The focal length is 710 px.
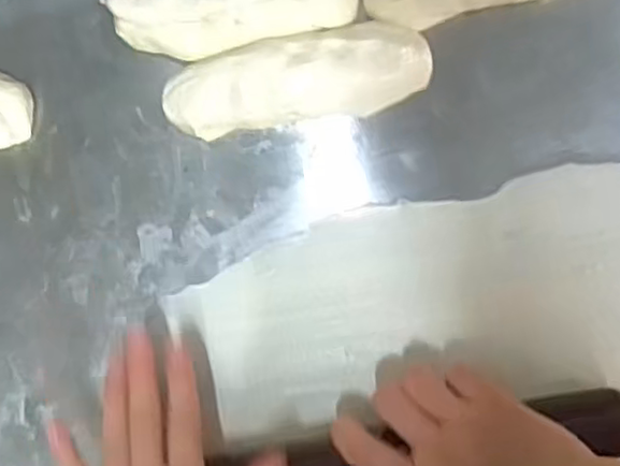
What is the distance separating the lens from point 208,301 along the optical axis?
0.46 meters

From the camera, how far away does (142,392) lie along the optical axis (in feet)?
1.36

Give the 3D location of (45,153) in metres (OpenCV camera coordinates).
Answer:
(-0.176, -0.053, 0.476)

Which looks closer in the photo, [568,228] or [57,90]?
[568,228]

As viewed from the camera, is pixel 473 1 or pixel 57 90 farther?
pixel 57 90

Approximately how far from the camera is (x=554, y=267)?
1.419 ft

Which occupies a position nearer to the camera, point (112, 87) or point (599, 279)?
point (599, 279)

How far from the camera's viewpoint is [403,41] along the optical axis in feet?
1.42

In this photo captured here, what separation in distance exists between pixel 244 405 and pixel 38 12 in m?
0.29

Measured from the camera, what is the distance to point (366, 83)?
0.43 metres

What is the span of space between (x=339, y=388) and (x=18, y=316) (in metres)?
0.22

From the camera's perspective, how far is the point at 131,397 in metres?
0.42

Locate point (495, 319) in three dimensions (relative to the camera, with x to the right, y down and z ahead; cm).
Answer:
(11.4, 5.3, 43.5)

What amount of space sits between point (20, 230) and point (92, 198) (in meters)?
0.05

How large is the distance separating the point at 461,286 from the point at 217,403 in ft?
0.56

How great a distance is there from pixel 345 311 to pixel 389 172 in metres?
0.09

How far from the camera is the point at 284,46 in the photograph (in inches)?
16.98

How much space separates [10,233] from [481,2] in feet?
1.10

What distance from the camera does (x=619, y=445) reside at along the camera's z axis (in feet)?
1.27

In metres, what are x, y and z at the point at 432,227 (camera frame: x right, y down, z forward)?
(0.077, -0.004, 0.446)

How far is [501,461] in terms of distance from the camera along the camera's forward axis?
14.02 inches
